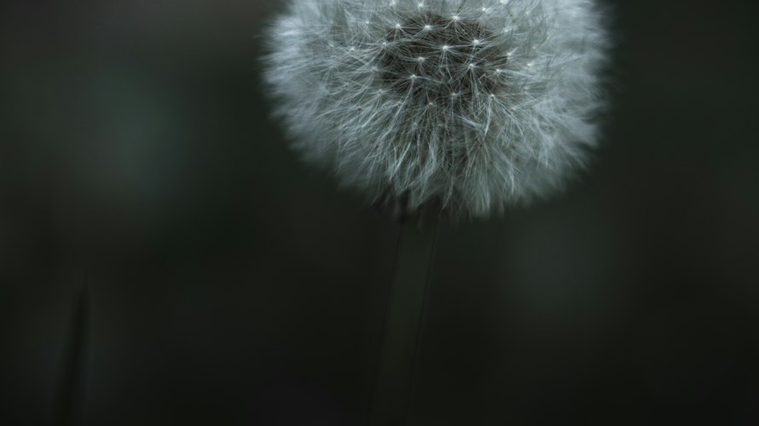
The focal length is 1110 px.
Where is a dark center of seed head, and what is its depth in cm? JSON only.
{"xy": [441, 57], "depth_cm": 14.5}
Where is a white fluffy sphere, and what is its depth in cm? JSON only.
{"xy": [440, 62], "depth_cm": 14.4}
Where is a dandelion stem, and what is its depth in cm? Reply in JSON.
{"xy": [398, 355], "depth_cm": 13.9}
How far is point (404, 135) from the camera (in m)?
0.145
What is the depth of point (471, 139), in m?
0.145
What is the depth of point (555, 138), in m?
0.153
